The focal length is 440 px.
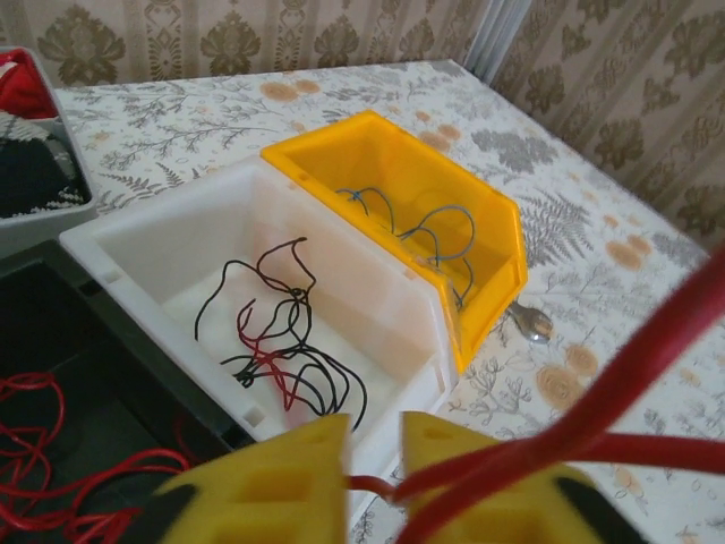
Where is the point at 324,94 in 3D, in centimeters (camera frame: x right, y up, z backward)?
(-4.8, 20.6, -50.9)

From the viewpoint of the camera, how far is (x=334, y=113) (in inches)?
19.12

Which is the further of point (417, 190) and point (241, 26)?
point (241, 26)

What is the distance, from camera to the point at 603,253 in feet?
1.486

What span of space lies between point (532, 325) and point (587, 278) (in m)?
0.111

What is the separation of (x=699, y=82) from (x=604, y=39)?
0.132 metres

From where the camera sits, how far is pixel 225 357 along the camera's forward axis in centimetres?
26.0

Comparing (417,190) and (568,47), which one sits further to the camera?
(568,47)

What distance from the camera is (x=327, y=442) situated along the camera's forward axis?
0.077 meters

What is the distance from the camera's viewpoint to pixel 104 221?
208 mm

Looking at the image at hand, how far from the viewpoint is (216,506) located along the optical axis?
2.37 inches

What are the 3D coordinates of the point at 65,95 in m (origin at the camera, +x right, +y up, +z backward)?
(-0.263, 0.154, -0.381)

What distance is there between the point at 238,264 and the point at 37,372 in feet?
0.408

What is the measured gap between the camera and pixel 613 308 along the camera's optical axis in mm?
399

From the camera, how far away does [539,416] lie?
11.82 inches

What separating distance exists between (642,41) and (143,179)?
1.984ft

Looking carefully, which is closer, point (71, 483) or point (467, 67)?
point (71, 483)

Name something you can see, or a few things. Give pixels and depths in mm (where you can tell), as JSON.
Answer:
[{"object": "white bin", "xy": [126, 243], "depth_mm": 213}, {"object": "red cable", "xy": [634, 363]}]
